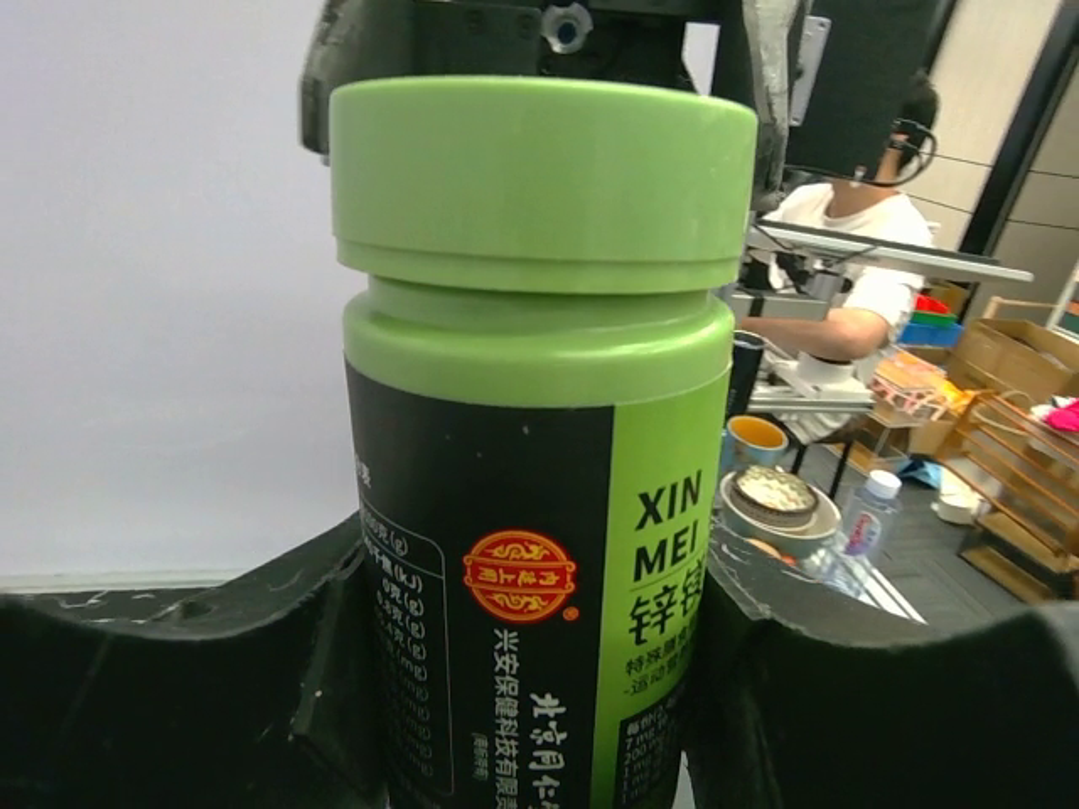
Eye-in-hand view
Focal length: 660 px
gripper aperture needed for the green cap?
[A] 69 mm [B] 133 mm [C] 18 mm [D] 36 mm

[C]

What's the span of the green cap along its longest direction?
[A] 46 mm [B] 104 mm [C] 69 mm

[A]

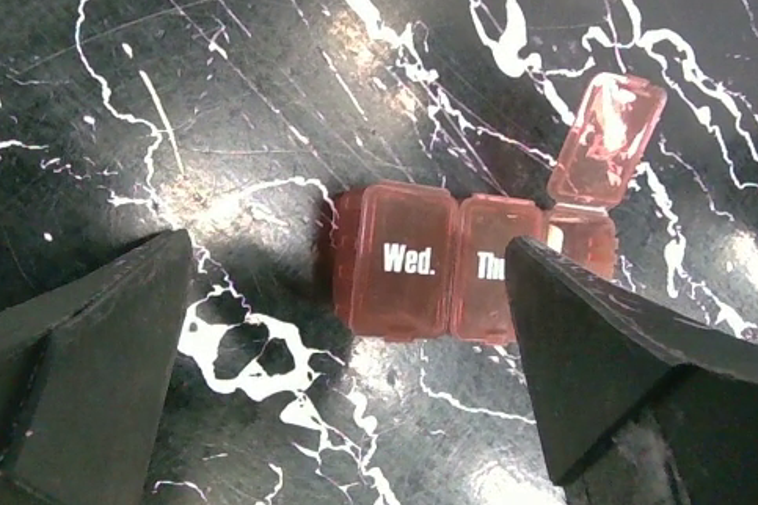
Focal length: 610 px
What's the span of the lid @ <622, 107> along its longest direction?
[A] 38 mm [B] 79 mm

[A]

